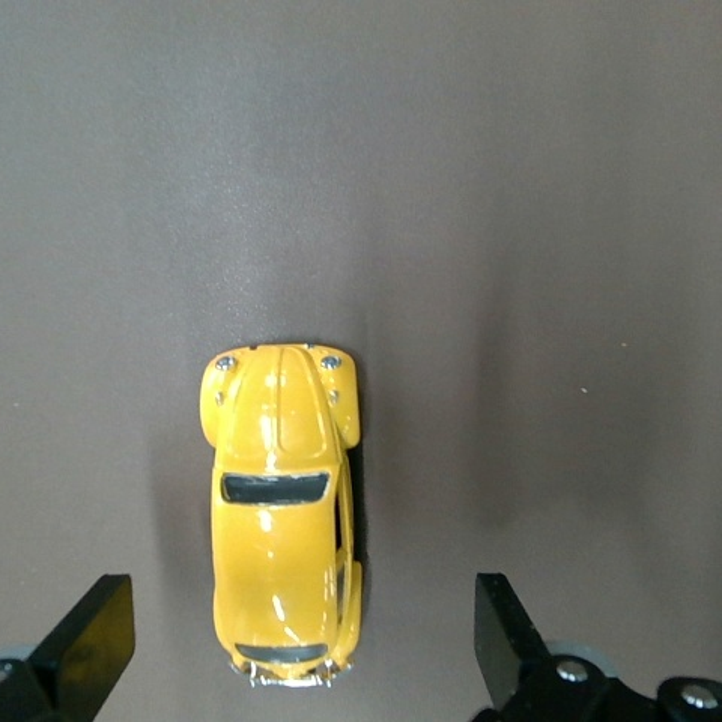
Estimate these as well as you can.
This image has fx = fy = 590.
I'm curious how wide the car is. I need it in cm.

3.7 centimetres.

Work out how long the car is. I need it in cm.

9.8 centimetres.

How far is the car from where the picture was taken (cm)?

15.0 centimetres.

